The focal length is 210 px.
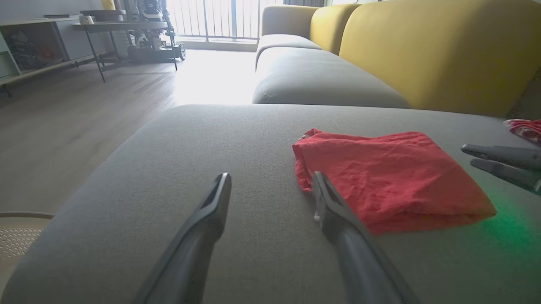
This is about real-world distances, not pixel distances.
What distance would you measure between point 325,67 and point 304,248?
90.5 centimetres

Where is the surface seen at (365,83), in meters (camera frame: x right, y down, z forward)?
(0.370, -0.238, 0.787)

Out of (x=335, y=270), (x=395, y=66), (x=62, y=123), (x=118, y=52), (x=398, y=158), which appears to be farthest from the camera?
(x=118, y=52)

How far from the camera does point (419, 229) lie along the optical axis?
223 millimetres

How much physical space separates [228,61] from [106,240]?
275.8 centimetres

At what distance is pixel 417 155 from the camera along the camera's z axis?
257 millimetres

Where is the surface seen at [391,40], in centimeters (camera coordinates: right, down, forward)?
(54.0, -46.5, 89.3)

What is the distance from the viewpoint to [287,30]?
97.79 inches

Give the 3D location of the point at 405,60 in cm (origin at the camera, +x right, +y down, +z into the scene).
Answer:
(53.7, -33.8, 80.0)

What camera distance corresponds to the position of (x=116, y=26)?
177.6 cm

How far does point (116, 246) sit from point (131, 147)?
204 millimetres

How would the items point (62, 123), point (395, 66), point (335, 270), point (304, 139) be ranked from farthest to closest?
point (62, 123), point (395, 66), point (304, 139), point (335, 270)

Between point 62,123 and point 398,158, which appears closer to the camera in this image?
point 398,158

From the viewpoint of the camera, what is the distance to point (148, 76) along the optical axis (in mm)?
1996

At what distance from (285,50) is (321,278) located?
1.33m

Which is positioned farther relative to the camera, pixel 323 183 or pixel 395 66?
pixel 395 66

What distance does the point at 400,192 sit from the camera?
0.705 feet

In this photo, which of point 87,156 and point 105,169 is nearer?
point 105,169

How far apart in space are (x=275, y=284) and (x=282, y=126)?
0.893 feet

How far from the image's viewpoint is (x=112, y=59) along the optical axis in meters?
2.32

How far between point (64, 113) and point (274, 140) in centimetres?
165.6

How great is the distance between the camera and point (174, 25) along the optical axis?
3.35 meters

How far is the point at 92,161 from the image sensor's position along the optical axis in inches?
36.63
